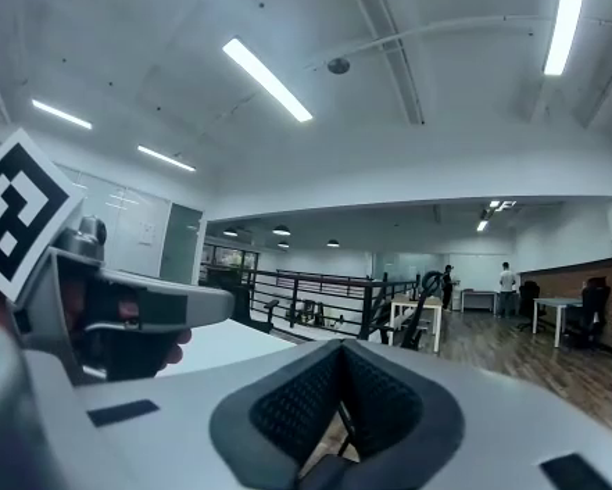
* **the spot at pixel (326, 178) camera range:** 3.76 metres
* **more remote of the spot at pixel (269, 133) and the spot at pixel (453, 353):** the spot at pixel (269, 133)
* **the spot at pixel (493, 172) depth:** 2.11 metres
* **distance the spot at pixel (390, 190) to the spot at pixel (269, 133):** 2.86 metres
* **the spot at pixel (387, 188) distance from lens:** 3.03 metres
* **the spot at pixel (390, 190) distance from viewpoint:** 3.00 metres
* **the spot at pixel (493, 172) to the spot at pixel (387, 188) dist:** 1.58 metres
